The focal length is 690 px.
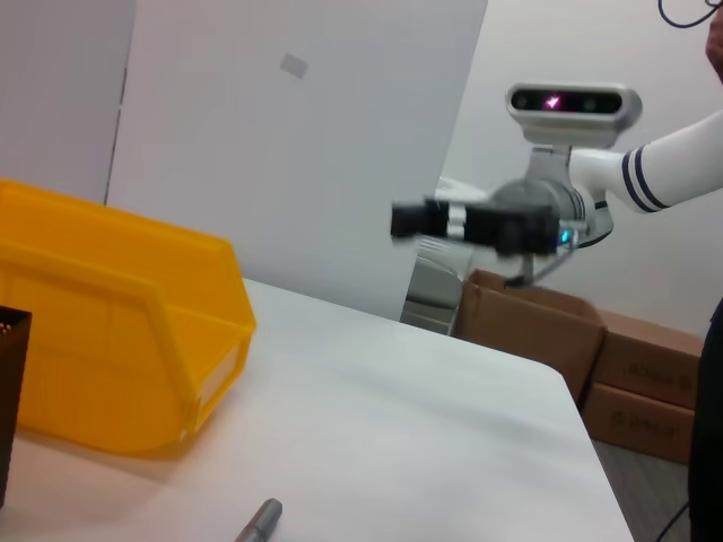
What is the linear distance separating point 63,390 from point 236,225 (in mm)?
491

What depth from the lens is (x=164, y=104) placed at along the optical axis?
0.861 m

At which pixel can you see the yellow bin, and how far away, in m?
(113, 339), 0.406 m

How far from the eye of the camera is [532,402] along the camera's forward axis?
2.299ft

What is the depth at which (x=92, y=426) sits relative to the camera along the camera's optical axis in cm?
42.7

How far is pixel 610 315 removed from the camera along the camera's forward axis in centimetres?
289.8

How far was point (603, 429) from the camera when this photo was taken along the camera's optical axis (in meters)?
2.683

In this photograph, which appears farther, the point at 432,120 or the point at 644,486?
the point at 644,486

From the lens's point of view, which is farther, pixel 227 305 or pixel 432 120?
pixel 432 120

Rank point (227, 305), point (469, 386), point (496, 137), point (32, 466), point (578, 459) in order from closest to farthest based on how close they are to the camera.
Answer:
point (32, 466) < point (227, 305) < point (578, 459) < point (469, 386) < point (496, 137)

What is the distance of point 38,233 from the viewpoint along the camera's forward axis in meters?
0.529

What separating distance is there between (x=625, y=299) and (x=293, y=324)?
255.9 centimetres

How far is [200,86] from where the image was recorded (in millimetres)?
851

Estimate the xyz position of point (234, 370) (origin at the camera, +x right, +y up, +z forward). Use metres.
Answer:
(-0.089, -0.073, 0.516)

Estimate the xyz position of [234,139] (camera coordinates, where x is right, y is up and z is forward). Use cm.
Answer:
(-15.0, 17.0, 86.5)

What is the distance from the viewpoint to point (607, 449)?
2.623 meters

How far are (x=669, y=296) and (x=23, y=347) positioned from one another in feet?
9.946

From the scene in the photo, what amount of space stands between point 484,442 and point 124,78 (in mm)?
611
